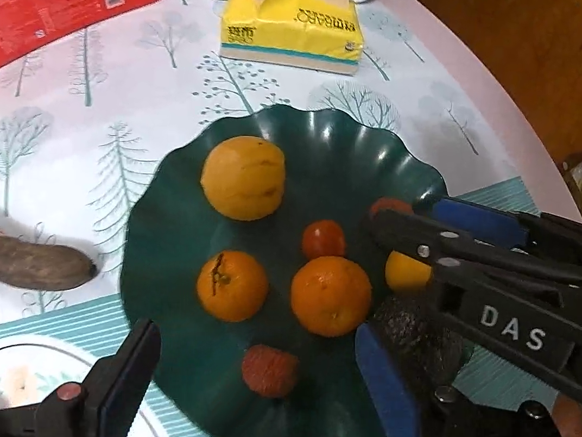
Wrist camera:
Would choosing the banana be an error if the request was for whichever of the banana and the orange at (329, 289) is further right in the image?
Answer: yes
To slide the banana to the horizontal centre of the photo, which way should it move, right or left?
Answer: right
